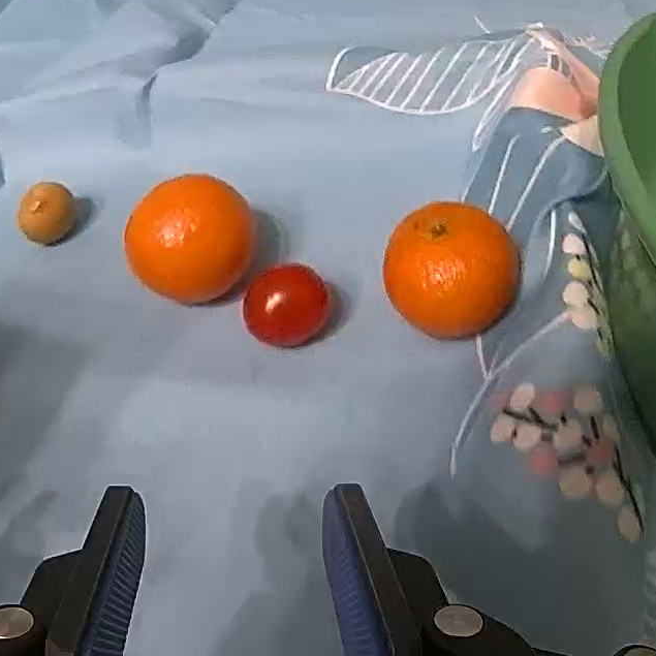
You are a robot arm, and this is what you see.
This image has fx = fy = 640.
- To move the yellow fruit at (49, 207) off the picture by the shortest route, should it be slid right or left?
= left
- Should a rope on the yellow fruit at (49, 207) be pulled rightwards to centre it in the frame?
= yes
